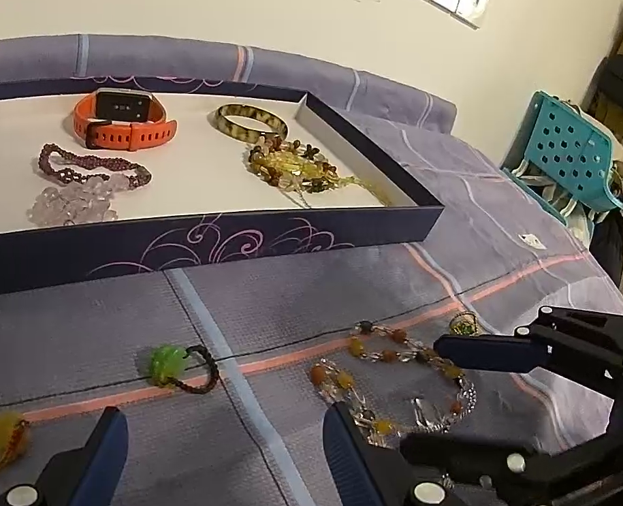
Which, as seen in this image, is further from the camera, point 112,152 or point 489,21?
point 489,21

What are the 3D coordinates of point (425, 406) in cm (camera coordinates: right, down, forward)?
(5.6, 6.9, 18.2)

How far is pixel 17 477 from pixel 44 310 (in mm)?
71

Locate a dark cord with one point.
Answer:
[181,368]

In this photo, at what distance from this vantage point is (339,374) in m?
0.175

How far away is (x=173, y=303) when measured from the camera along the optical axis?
17.1cm

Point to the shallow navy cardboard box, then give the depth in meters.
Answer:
(195, 255), 0.187 meters

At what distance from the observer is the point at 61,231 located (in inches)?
5.40

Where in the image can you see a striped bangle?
(252,120)

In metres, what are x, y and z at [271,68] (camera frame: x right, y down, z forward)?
(-0.036, -0.207, 0.436)

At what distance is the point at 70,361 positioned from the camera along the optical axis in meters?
0.129

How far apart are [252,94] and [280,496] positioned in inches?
12.68

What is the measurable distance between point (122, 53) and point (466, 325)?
0.361 meters

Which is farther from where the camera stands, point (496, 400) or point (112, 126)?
point (112, 126)

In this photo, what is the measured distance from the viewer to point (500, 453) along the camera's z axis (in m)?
0.130

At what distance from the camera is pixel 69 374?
0.412 ft

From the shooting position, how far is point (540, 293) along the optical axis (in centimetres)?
32.0

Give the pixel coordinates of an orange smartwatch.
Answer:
(123, 122)

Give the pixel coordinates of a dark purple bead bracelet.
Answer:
[92,167]

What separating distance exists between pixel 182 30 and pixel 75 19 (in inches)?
4.30

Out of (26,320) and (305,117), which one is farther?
(305,117)

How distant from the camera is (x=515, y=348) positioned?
18.8 cm
